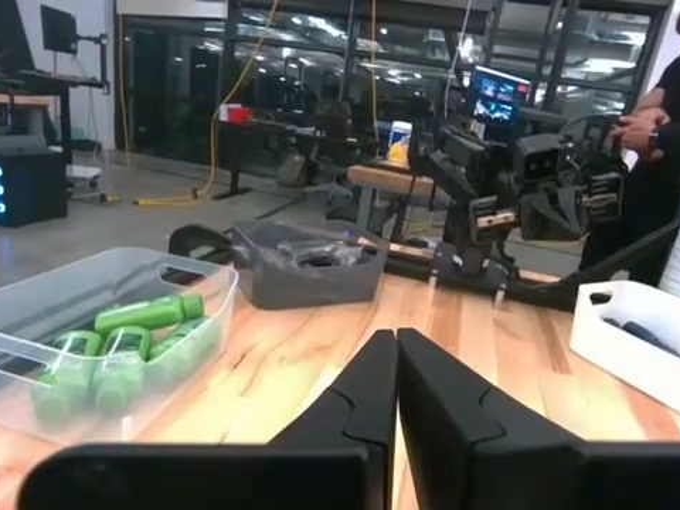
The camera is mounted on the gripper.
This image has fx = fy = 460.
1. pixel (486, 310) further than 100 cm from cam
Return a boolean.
False
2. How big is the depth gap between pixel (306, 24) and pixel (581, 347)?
It's 342.8 cm farther away.
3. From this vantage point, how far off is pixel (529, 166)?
55.3 cm from the camera.
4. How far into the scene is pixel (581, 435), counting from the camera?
I'd estimate 41.1 cm.
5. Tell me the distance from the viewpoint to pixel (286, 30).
Approximately 405.9 cm.
